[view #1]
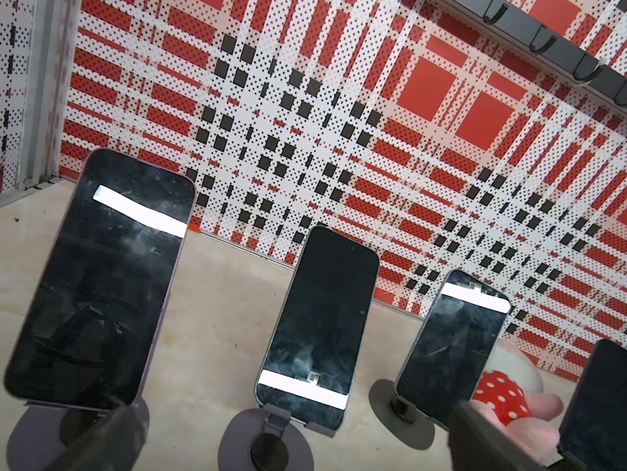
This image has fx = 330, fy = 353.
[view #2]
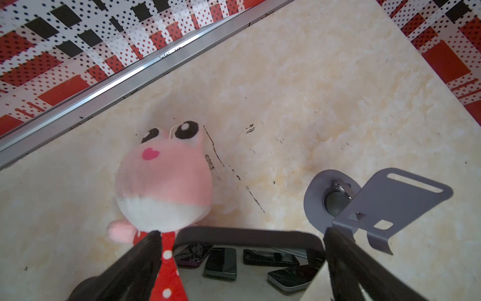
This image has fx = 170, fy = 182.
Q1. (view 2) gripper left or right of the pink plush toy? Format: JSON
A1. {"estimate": "right"}

